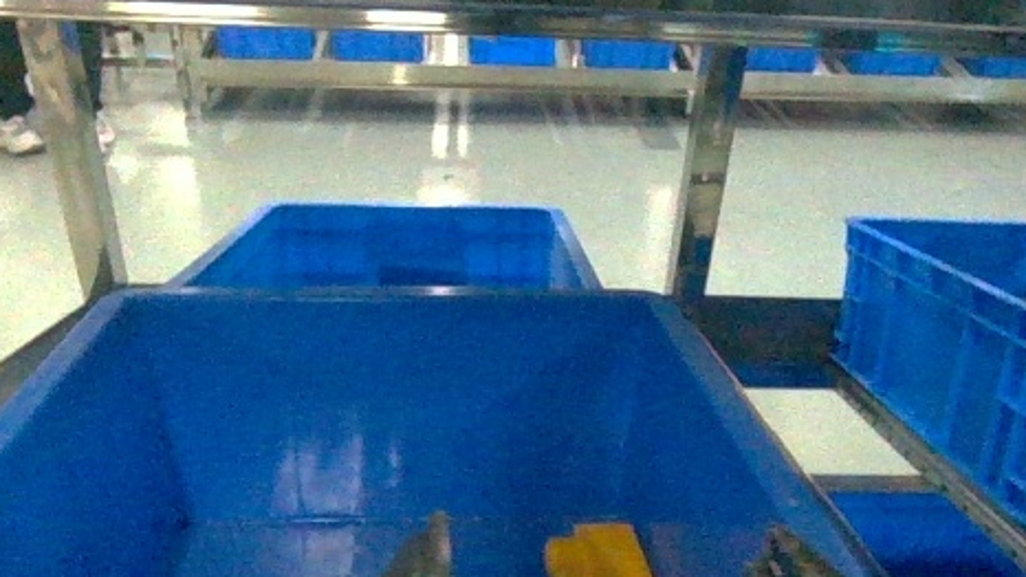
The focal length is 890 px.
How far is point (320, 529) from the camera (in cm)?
61.3
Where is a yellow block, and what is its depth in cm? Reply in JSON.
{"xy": [604, 573], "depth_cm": 53.5}
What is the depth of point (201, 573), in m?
0.57
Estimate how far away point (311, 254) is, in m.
1.01
